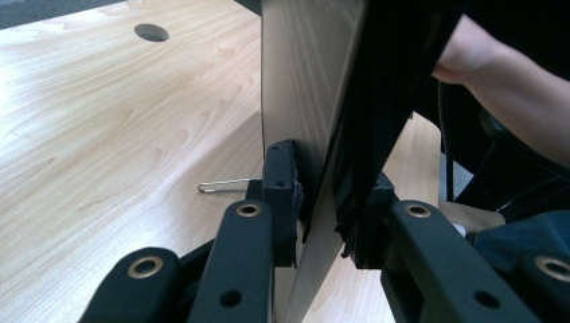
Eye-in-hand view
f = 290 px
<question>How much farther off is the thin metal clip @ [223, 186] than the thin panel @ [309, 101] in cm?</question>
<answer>about 23.7 cm</answer>
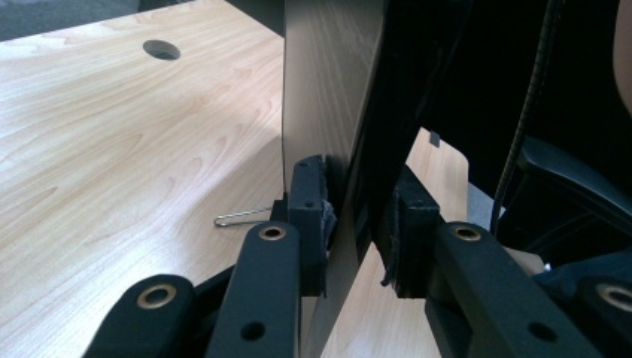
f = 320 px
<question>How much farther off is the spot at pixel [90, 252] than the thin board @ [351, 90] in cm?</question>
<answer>about 17.3 cm</answer>
